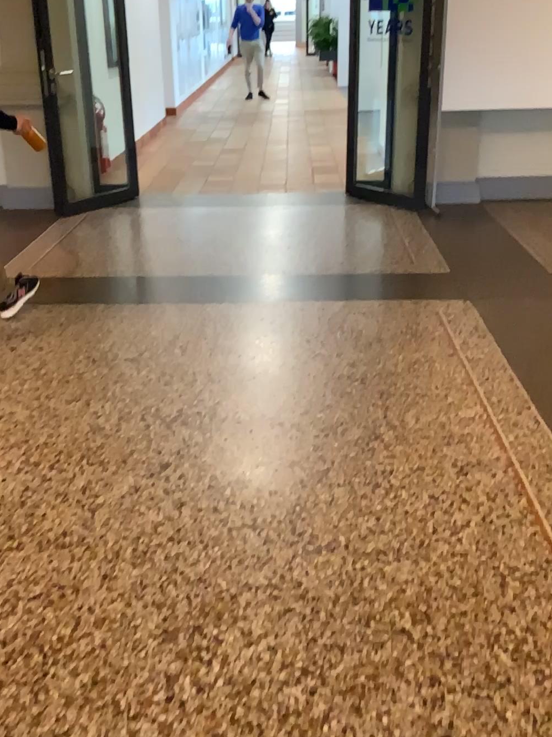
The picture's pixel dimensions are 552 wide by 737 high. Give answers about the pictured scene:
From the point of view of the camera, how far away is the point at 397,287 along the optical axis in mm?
4790

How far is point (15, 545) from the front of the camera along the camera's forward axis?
2.60 metres

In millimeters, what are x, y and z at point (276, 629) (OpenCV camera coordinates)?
(3, 652, 2240)

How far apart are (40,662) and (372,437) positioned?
1486 mm

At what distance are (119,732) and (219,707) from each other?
222 millimetres

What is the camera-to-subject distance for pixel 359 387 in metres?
3.62

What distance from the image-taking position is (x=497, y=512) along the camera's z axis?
2733 millimetres

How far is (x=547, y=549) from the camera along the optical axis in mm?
2545

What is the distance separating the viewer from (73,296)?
15.5 feet

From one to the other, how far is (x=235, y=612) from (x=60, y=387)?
167 cm

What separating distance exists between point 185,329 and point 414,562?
208 cm

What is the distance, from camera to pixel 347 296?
4.68 metres

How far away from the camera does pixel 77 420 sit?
3.38m

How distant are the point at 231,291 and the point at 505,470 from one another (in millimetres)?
2179

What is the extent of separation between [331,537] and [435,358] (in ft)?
4.82

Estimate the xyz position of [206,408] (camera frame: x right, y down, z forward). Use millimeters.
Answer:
(-272, 155, 3464)

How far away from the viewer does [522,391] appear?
3.54 meters

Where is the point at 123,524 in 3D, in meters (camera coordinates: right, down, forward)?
(-0.46, 0.47, 2.70)
